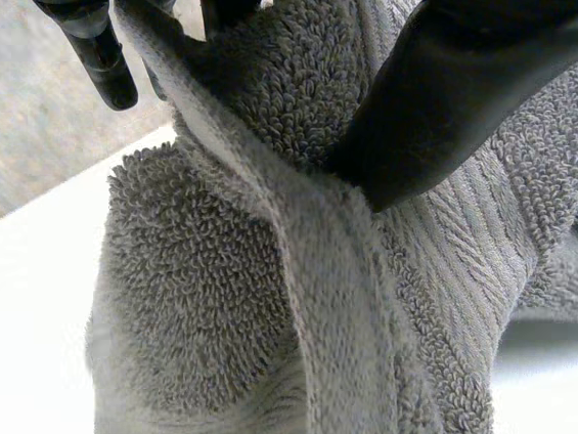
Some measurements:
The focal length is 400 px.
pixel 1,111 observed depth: 513 mm
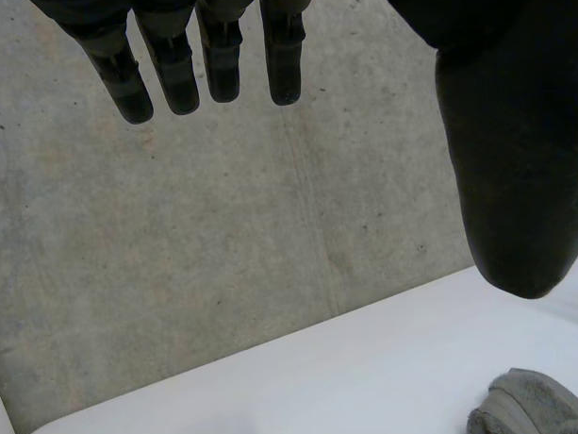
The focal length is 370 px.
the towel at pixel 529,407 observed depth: 340 mm
